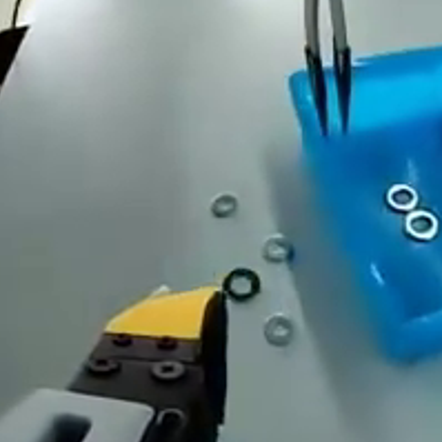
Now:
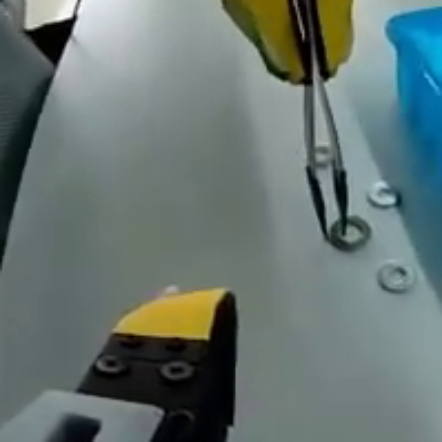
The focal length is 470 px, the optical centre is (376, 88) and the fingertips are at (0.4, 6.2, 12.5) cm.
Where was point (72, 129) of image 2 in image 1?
[14, 149]
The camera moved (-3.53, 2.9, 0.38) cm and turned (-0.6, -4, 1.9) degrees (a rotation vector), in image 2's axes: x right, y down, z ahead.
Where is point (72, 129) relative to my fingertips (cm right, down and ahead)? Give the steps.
Same point in image 1: (14, 149)
Lens distortion: too large to triangulate
Depth by eye ≈ 26.8 cm
Right of the camera ≈ -20.5 cm
Down from the camera ≈ 2.8 cm
From the fingertips = (right, down, depth) - fingertips = (-20.5, 2.8, 26.8) - (0.4, 6.2, 12.5) = (-20.9, -3.4, 14.3) cm
Between the fingers? no
